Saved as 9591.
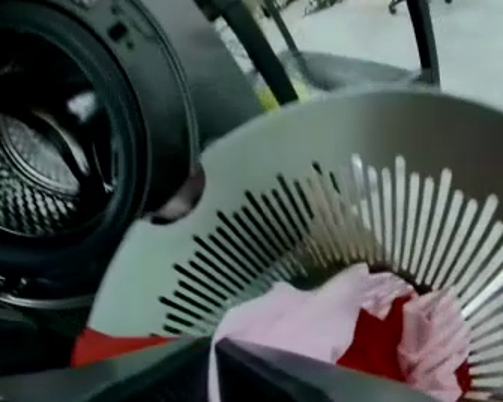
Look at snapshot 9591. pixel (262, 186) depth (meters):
0.255
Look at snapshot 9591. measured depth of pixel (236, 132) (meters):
0.215
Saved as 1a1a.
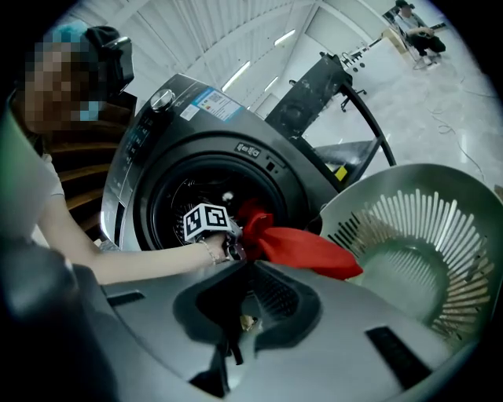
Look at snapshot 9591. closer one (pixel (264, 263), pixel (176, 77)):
pixel (176, 77)
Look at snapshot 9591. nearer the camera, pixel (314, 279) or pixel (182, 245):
pixel (182, 245)
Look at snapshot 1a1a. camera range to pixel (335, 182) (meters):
0.490
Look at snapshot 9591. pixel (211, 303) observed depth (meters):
0.270
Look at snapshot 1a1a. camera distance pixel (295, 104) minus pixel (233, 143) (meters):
0.108
